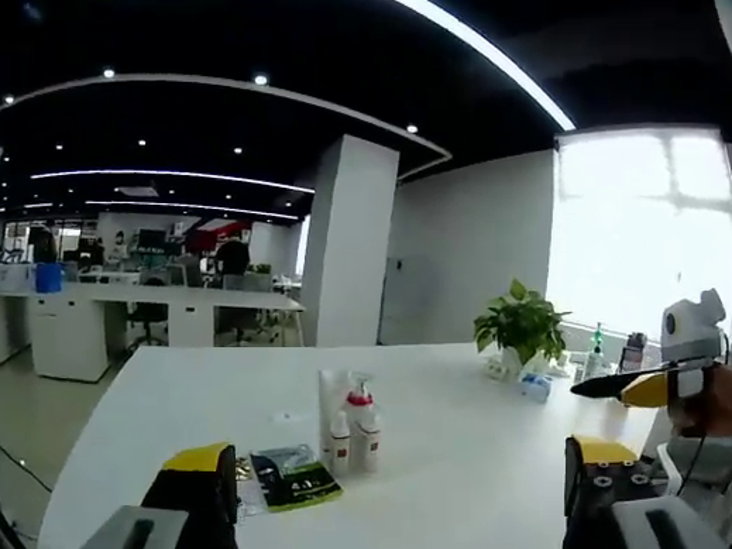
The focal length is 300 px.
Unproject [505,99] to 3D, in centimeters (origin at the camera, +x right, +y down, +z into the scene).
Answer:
(121.3, -166.1, 218.5)

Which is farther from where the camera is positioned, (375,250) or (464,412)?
(375,250)

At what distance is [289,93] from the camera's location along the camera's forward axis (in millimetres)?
2289

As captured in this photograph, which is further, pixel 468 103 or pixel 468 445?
pixel 468 103

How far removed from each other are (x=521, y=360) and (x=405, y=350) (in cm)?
55.1

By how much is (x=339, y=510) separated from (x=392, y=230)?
391.2 centimetres

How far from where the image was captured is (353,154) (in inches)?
114.06

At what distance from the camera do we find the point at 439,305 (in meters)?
3.198

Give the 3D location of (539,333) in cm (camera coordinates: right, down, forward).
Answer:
(61.8, 20.0, 92.2)

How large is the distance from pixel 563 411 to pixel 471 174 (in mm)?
2906

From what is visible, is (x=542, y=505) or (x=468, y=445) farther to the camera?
(x=468, y=445)

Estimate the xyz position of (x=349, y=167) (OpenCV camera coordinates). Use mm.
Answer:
(-186, -1087, 2888)

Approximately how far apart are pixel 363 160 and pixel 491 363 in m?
2.516

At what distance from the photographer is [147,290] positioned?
245.9 centimetres

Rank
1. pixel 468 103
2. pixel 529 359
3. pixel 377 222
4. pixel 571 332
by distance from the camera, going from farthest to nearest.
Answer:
pixel 377 222
pixel 468 103
pixel 571 332
pixel 529 359

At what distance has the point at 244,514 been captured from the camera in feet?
0.915

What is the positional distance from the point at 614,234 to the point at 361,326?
2555mm

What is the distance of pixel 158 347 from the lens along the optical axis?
89.2 centimetres

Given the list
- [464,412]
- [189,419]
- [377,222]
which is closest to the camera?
[189,419]

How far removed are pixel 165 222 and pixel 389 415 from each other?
253.19 inches

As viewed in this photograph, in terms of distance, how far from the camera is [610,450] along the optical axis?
0.068 meters

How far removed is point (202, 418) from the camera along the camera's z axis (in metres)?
0.512

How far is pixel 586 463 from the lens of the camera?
0.215 ft
